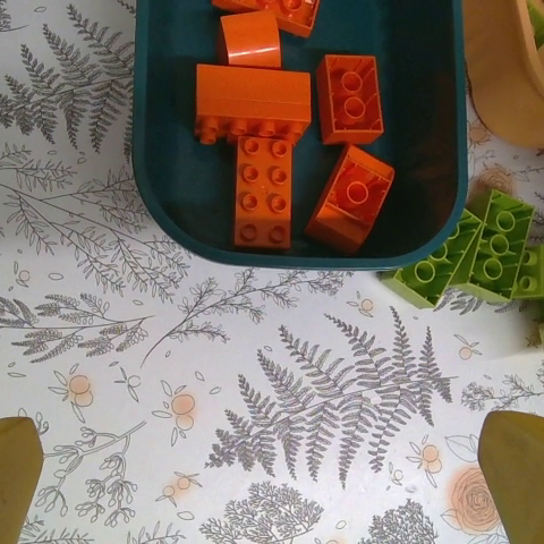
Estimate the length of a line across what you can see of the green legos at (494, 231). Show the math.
Actual size: about 6.7 cm
Edge pixels: (478, 297), (504, 194)
Size in pixels = sqrt((504 - 478)^2 + (297 - 194)^2) = 106 px
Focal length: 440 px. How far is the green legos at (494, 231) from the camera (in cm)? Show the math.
Depth = focal length * actual size / size in pixels = 440 * 6.7 / 106 = 27.8 cm
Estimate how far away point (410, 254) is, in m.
0.211
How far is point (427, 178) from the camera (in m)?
0.244
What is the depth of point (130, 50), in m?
0.266
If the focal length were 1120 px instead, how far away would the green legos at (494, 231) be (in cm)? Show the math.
Depth = focal length * actual size / size in pixels = 1120 * 6.7 / 106 = 70.8 cm
